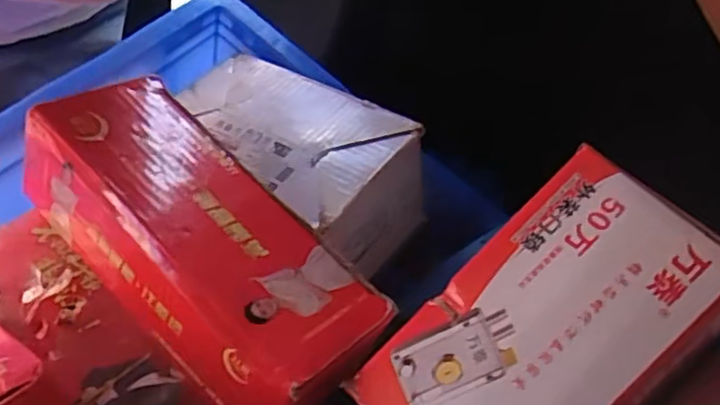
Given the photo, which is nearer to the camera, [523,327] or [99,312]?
[523,327]

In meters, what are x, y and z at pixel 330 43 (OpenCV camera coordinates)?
(-0.020, -0.108, 0.457)

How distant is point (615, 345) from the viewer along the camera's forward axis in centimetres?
22.2

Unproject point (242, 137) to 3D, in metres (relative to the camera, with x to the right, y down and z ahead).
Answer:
(-0.061, -0.033, 0.347)

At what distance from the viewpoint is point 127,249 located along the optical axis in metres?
0.27

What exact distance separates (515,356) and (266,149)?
17.0cm

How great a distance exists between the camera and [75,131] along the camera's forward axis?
27.9cm

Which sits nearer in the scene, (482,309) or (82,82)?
(482,309)

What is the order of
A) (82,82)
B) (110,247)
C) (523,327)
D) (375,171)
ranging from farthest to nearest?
1. (82,82)
2. (375,171)
3. (110,247)
4. (523,327)

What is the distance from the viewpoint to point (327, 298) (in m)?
0.27

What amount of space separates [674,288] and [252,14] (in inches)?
11.07

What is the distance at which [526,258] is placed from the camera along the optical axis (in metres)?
0.24

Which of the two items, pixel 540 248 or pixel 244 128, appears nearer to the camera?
pixel 540 248

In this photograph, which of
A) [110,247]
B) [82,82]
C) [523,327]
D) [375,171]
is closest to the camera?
[523,327]

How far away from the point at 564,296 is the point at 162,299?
151 millimetres

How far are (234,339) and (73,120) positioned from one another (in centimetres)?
12.0

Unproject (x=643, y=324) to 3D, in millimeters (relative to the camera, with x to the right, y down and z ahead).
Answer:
(94, 40, 222)

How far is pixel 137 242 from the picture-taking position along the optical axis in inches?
10.33

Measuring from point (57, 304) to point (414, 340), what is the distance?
162 millimetres

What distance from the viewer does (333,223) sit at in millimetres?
305

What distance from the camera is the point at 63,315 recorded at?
0.29m

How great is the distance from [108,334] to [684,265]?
0.23m

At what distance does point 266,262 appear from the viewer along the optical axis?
10.67 inches
